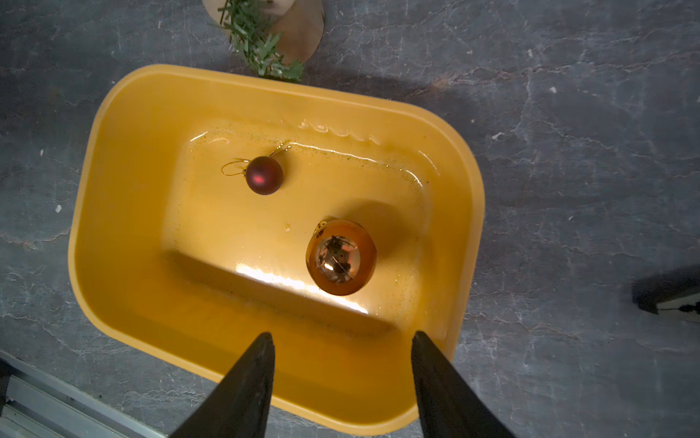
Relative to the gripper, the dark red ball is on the left.
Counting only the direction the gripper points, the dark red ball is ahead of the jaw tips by 0.11 meters.
